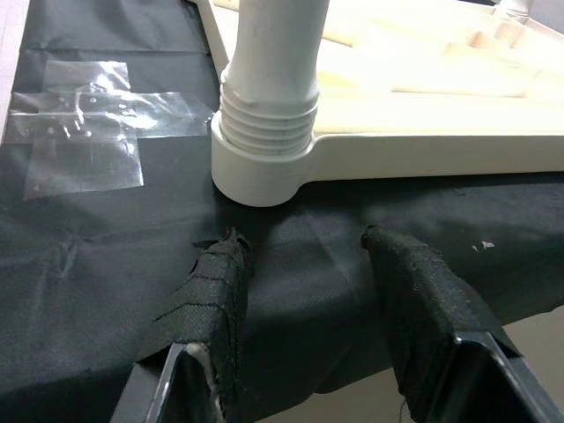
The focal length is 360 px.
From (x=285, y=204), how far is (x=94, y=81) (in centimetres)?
15.7

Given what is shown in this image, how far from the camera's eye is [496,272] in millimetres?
190

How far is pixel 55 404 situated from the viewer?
110 mm

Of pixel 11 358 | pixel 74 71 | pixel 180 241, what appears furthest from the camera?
pixel 74 71

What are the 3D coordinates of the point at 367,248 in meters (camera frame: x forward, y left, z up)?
(0.114, -0.026, -0.012)

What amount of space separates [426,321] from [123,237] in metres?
0.128

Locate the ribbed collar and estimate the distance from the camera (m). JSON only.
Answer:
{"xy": [267, 109], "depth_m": 0.142}

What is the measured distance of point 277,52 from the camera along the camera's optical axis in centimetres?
13.1

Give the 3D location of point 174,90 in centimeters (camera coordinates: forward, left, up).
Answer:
(24.5, 7.7, 8.4)

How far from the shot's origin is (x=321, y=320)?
14.8 centimetres

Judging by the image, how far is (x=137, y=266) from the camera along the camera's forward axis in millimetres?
143

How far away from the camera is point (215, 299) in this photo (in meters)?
0.070

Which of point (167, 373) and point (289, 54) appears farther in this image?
point (289, 54)

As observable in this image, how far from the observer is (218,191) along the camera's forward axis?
0.598 ft

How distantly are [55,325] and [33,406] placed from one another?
0.079 feet

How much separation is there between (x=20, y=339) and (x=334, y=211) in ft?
0.461

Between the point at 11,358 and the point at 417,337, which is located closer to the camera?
the point at 417,337

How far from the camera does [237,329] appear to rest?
3.08 inches
